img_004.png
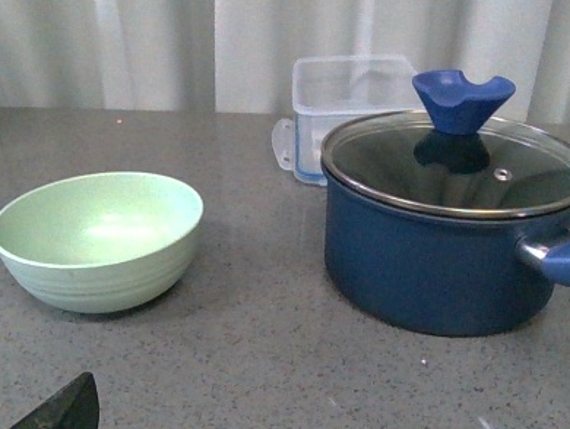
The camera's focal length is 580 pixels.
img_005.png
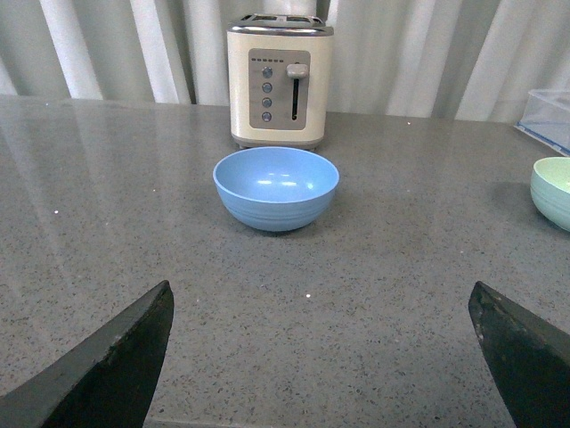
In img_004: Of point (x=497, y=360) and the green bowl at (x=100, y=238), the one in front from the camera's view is point (x=497, y=360).
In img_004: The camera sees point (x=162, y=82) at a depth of 0.746 m.
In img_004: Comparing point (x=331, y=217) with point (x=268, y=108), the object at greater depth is point (x=268, y=108).
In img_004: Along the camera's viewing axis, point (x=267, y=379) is 0.314 m out.
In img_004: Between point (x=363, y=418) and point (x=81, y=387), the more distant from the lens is point (x=363, y=418).
